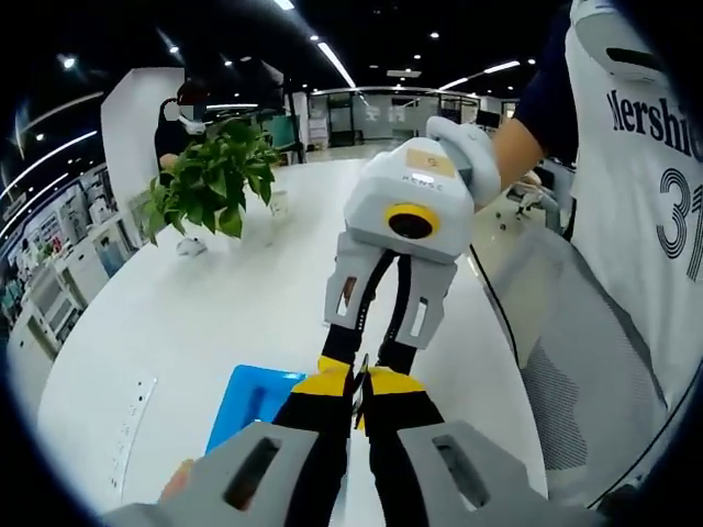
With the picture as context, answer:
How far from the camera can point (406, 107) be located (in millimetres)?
5029

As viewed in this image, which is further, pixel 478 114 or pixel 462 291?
pixel 478 114

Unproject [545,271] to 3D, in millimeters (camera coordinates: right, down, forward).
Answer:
(304, 13, 279)

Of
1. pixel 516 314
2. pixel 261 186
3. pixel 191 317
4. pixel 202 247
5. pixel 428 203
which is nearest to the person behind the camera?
pixel 428 203

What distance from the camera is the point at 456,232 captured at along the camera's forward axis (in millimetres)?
110

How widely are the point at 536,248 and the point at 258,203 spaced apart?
94.7 cm

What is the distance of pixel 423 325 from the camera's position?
0.142 m

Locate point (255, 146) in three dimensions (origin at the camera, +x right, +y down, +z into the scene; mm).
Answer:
(-239, -281, 465)

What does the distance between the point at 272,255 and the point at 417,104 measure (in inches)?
250.95

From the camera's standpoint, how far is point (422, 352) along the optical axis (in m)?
0.301

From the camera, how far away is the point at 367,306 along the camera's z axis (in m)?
0.154

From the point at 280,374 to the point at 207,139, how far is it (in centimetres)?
54.6

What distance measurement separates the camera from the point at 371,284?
160 millimetres

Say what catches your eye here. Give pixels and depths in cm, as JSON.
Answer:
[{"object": "container", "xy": [249, 407], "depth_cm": 23.2}]

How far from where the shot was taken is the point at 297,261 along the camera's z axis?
1.681 ft

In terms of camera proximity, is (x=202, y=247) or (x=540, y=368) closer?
(x=540, y=368)

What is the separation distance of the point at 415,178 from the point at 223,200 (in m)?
0.491

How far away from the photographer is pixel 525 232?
318 millimetres
